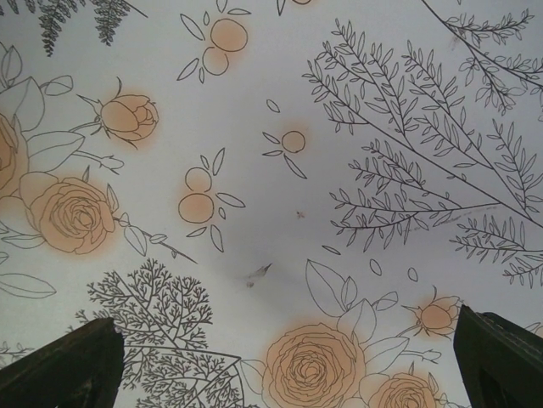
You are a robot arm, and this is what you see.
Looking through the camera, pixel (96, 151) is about 5 inches away.
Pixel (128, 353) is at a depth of 5 inches.
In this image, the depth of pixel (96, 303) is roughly 5 inches.
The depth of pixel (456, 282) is 6 inches.
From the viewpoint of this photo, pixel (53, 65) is 5 inches away.
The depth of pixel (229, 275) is 5 inches.
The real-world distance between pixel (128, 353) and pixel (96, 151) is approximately 3 inches.
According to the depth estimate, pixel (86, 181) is 5 inches from the camera.
